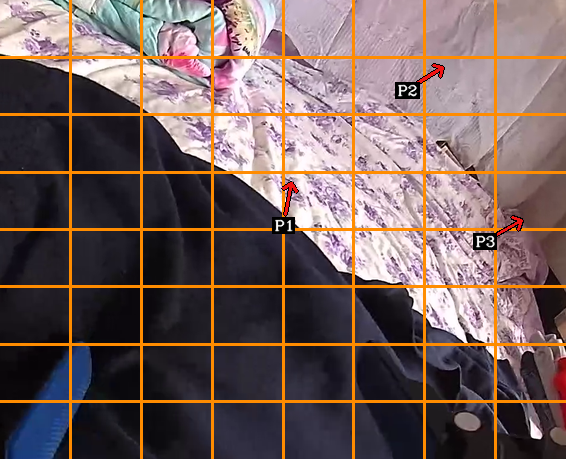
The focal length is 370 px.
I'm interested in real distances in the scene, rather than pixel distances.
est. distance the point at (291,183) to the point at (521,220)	36.6 in
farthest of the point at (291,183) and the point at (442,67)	the point at (442,67)
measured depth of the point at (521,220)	37.7 in
